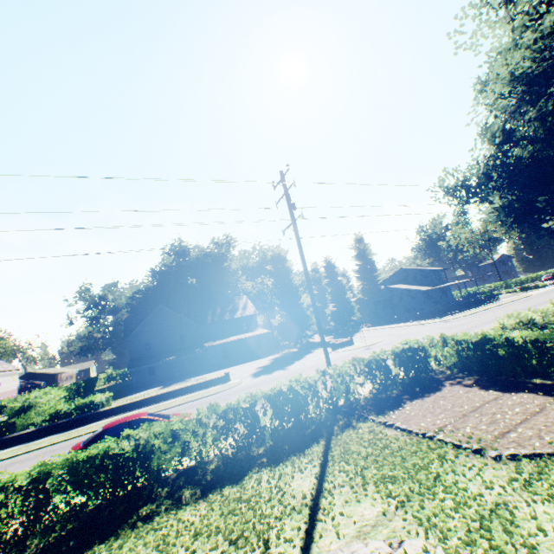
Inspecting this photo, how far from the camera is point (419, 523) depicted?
16.4ft

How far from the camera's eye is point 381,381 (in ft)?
40.1

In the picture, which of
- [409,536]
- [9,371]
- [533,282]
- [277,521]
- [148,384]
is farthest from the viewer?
[533,282]

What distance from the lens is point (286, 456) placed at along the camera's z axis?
872 centimetres

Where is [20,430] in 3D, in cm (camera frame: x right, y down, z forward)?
(-1820, 1089, 1964)

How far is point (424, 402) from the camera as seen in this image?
10.5m

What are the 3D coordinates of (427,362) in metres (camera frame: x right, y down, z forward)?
(7.51, 4.27, 13.86)

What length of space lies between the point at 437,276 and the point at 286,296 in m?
37.7

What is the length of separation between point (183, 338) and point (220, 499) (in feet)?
127

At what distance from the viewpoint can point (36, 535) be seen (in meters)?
6.98

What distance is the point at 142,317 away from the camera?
148 ft

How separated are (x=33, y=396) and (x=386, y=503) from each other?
27.2 metres

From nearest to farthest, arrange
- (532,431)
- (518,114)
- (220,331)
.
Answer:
(532,431), (518,114), (220,331)

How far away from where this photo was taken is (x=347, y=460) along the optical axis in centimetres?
761

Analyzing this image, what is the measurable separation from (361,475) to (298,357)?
25.1 meters

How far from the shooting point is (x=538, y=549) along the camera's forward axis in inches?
161

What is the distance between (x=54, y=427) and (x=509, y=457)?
2619cm

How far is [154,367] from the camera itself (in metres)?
41.1

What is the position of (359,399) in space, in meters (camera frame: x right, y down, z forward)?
(3.55, 5.25, 11.88)

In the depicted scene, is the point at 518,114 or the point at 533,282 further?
the point at 533,282

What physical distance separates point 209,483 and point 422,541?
19.2 feet

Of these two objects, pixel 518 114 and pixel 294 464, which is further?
pixel 518 114

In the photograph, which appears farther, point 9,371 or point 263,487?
point 9,371
